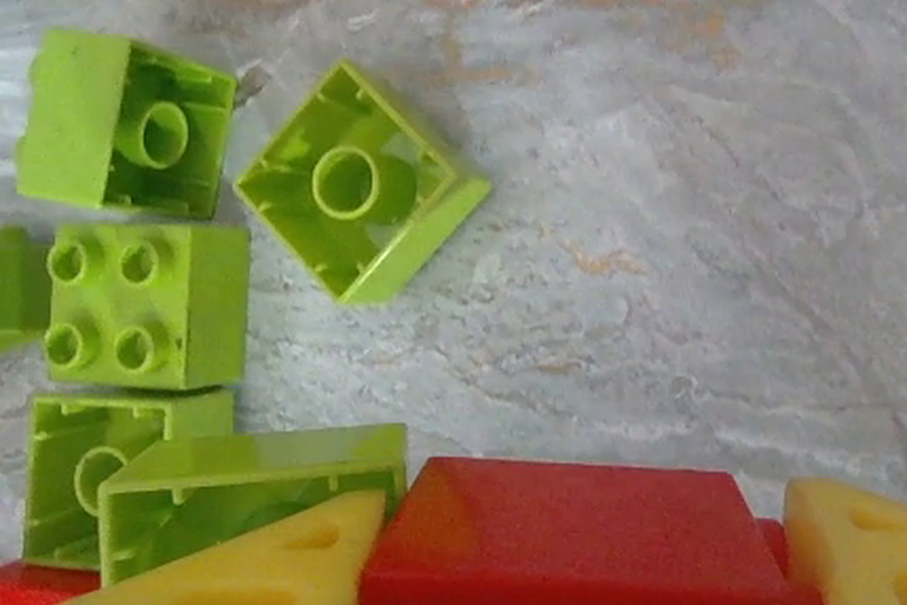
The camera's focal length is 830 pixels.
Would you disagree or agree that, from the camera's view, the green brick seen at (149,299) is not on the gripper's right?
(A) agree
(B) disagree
A
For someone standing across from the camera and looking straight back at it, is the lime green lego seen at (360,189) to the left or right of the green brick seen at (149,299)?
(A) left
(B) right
A
